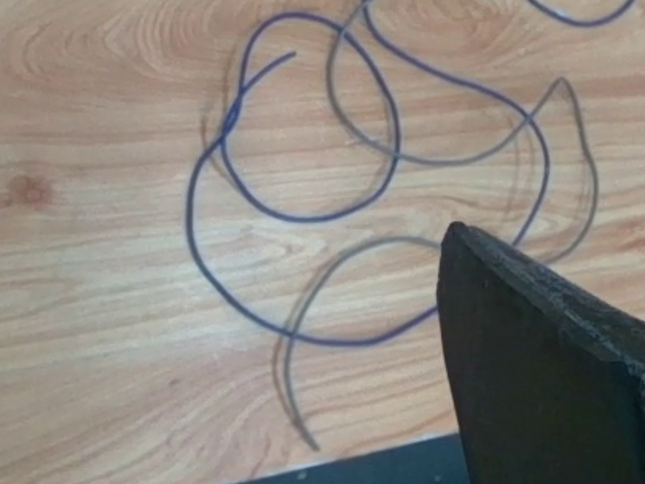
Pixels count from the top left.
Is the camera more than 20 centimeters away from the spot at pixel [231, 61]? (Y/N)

Y

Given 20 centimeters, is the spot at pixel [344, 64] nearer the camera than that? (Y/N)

N

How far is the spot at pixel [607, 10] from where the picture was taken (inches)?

I'd estimate 18.1 inches.

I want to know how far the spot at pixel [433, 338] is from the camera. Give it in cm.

I'd say 42.2 centimeters.

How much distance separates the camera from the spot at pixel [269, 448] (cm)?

About 39.3 centimeters.

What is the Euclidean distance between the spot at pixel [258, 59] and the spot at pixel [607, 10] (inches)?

6.5 inches or so.

